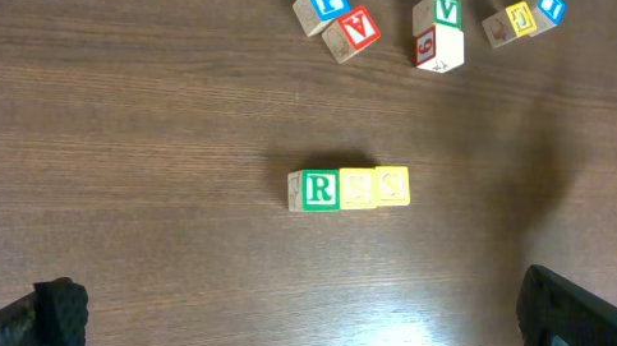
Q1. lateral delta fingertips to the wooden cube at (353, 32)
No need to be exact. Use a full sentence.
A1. Compared with the fingertips, the wooden cube at (353, 32) sits off to the side by 2 inches right.

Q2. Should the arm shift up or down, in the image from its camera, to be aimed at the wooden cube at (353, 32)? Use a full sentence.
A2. In this camera frame, the fingers aim at the wooden cube at (353, 32) once they move up.

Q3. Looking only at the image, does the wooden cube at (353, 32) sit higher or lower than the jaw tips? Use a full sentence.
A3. In the image, the wooden cube at (353, 32) appears higher than the jaw tips.

